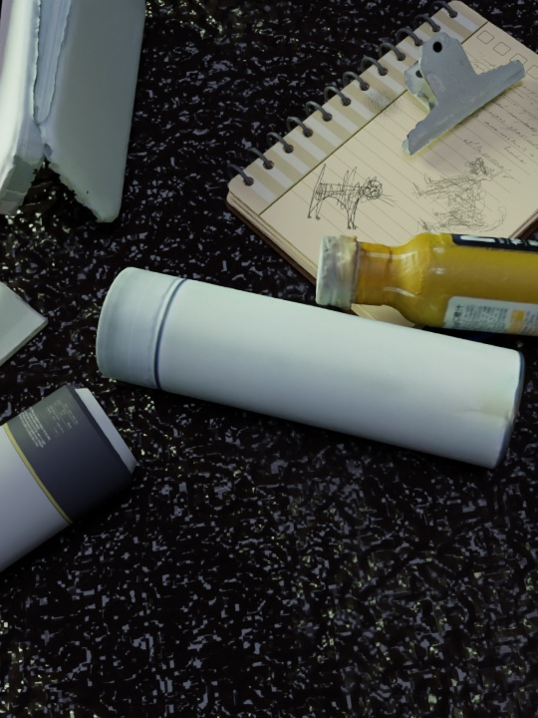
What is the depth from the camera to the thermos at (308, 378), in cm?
50.9
